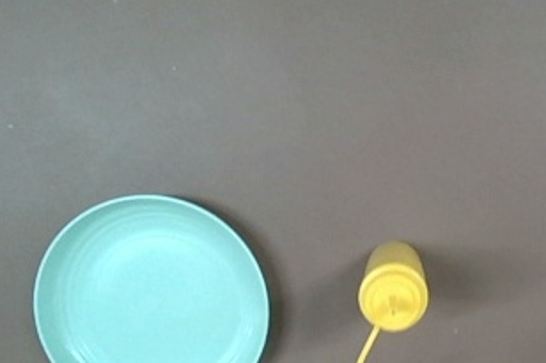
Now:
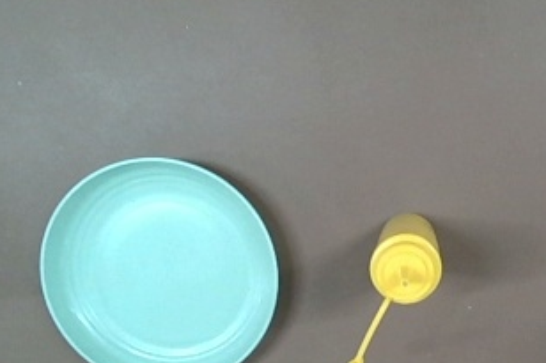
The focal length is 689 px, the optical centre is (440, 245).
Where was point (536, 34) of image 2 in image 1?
[511, 66]
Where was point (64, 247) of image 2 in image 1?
[57, 284]
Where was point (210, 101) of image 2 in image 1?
[197, 139]
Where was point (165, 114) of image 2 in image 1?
[154, 152]
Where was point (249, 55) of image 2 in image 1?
[234, 93]
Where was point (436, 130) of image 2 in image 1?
[419, 160]
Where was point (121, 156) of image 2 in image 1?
[112, 194]
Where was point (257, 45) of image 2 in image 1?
[243, 83]
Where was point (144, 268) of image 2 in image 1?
[137, 302]
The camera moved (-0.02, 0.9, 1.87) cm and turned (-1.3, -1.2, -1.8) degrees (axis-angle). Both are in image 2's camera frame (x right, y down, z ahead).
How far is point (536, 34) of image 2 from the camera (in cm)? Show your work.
Same point in image 1: (511, 66)
Lens distortion: small
Without the rotation = (511, 66) rotated by (1.3, 1.2, 1.8) degrees = (532, 51)
Shift in y = 51 - 34 = 17 px
Pixels from centre = 51 - 245 = -194 px
Depth = (focal length * move down - pixels from centre * move ahead) / shift = (689 * 0.9 - (-194) * 1.87) / 17 = (620.1 - (-362.78)) / 17 = 982.88 / 17 = 57.8 cm
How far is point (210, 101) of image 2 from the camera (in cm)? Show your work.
Same point in image 1: (197, 139)
Lens distortion: small
Without the rotation = (197, 139) rotated by (1.3, 1.2, 1.8) degrees = (216, 116)
Shift in y = 116 - 101 = 15 px
Pixels from centre = 116 - 245 = -129 px
Depth = (focal length * move down - pixels from centre * move ahead) / shift = (689 * 0.9 - (-129) * 1.87) / 15 = (620.1 - (-241.23)) / 15 = 861.33 / 15 = 57.4 cm
